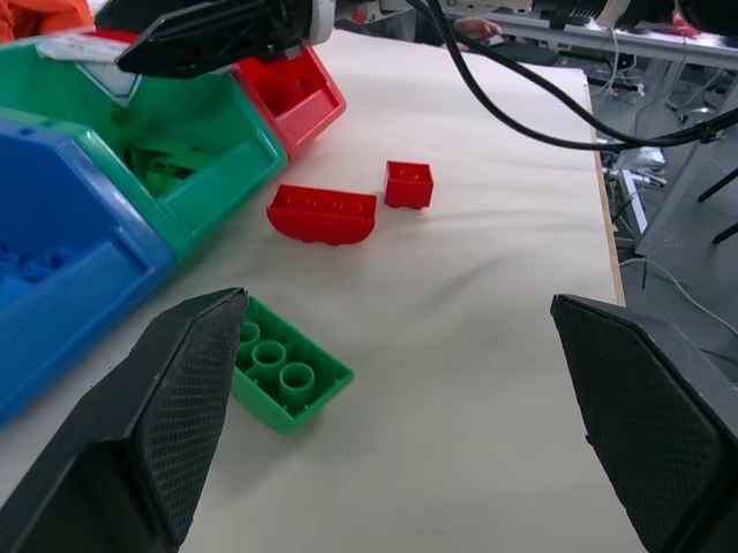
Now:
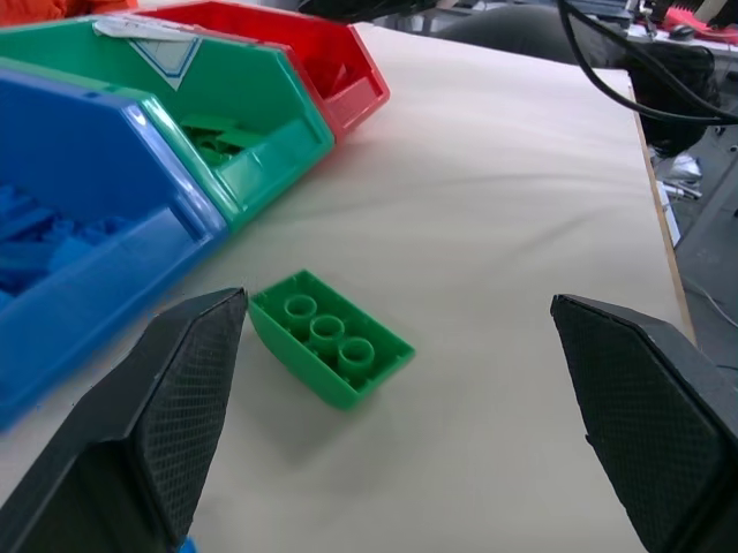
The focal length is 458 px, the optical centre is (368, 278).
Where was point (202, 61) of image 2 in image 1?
[150, 82]
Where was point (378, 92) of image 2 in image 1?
[334, 104]
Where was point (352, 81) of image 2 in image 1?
[306, 95]
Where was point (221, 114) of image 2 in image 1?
[173, 134]
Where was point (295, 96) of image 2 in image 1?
[245, 115]
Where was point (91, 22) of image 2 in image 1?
[34, 45]
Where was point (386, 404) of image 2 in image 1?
[333, 424]
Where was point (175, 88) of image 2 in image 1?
[125, 107]
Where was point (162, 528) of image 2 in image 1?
on the gripper
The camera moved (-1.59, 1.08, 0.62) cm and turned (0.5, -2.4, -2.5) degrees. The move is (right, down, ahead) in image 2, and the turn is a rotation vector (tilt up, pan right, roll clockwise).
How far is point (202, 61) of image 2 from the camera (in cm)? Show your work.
Same point in image 1: (150, 82)
Lens distortion: small
Without the rotation = (150, 82) rotated by (-0.5, 2.4, 2.5) degrees = (182, 82)
Disparity in y = 82 - 61 = 21 px
Pixels from centre = 82 - 278 = -196 px
Depth = (focal length · move down - pixels from centre · move ahead) / disparity = (458 · 1.08 - (-196) · 0.62) / 21 = (494.64 - (-121.52)) / 21 = 616.16 / 21 = 29.3 cm
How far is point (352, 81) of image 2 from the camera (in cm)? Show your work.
Same point in image 1: (306, 95)
Lens distortion: small
Without the rotation = (306, 95) rotated by (-0.5, 2.4, 2.5) degrees = (333, 98)
Disparity in x = 333 - 352 = -19 px
Pixels from centre = 333 - 368 = -35 px
Depth = (focal length · move right - pixels from centre · move ahead) / disparity = (458 · (-1.59) - (-35) · 0.62) / (-19) = (-728.22 - (-21.7)) / (-19) = -706.52 / (-19) = 37.2 cm
